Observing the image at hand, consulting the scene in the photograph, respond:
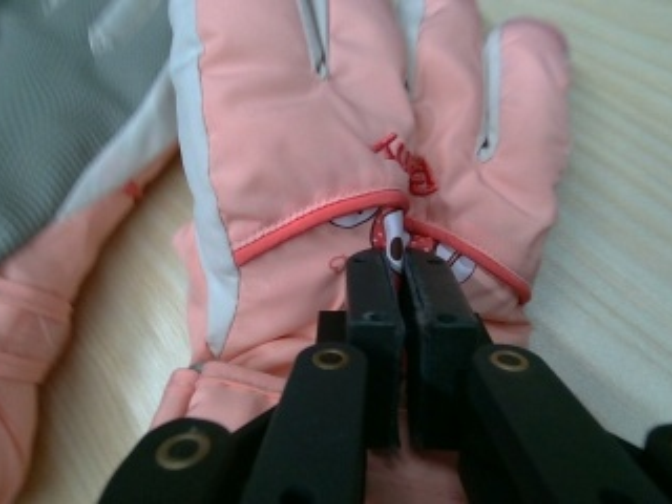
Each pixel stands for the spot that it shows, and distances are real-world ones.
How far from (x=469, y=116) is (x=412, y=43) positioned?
0.100ft

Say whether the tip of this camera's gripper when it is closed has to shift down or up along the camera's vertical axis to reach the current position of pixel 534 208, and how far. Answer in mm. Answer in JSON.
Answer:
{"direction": "up", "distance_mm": 18}

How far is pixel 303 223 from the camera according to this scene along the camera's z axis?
9.9cm

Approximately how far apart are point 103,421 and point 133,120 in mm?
87

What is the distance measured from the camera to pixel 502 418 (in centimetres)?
5.7

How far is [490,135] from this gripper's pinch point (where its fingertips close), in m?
0.046

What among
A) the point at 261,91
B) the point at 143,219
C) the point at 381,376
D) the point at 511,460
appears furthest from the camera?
the point at 143,219

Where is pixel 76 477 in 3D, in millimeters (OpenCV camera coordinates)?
(-72, 62, 127)

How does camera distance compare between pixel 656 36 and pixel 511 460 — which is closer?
pixel 511 460

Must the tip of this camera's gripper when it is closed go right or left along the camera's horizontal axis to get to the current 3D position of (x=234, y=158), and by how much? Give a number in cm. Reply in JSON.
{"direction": "left", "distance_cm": 3.3}

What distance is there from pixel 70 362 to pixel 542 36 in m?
0.161

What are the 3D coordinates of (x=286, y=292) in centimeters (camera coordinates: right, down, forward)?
(-1.1, 0.9, 9.9)

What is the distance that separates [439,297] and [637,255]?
0.075 meters

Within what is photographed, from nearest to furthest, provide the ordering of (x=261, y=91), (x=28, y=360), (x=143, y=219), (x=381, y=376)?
(x=381, y=376) < (x=261, y=91) < (x=28, y=360) < (x=143, y=219)

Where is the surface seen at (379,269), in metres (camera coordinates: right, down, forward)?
(0.009, 0.004, 0.092)

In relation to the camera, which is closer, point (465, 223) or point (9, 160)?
point (465, 223)

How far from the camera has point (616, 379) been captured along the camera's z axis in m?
0.112

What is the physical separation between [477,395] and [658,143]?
109 mm

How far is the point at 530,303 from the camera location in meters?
0.113

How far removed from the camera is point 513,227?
101mm

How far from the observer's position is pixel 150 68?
0.462ft

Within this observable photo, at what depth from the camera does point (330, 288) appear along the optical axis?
0.100 meters

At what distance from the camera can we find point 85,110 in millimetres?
134

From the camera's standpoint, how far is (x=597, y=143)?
13.2 cm

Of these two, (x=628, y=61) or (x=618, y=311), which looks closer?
(x=618, y=311)

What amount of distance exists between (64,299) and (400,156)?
10.2cm

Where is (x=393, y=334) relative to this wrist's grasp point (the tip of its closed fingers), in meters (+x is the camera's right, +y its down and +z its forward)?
(-0.002, 0.005, -0.038)
